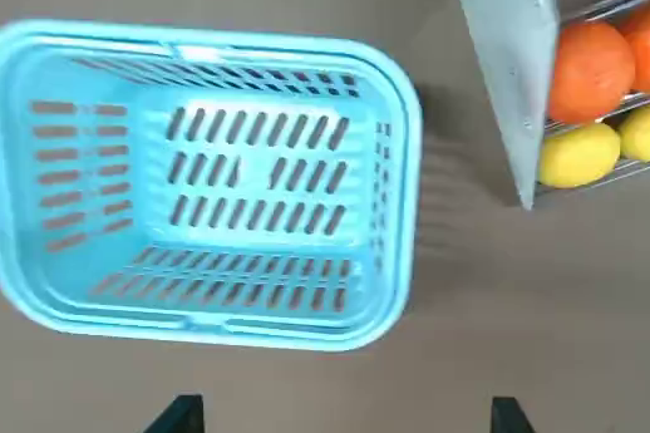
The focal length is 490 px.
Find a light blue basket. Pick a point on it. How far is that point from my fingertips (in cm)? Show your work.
Where the fingertips would meet: pixel (350, 404), depth: about 15.6 cm
Light blue basket: pixel (196, 186), depth: about 53.5 cm
Forward = object depth - fingertip depth = 53.5 - 15.6 = 37.9 cm
Right of the fingertips: about -19.0 cm
Down from the fingertips: about -11.7 cm
Total distance = sqrt(forward^2 + right^2 + down^2) = sqrt(37.9^2 + (-19.0)^2 + (-11.7)^2) = 44.0 cm
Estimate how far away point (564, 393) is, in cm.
59.2
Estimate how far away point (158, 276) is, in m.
0.461
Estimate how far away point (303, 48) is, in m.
0.331
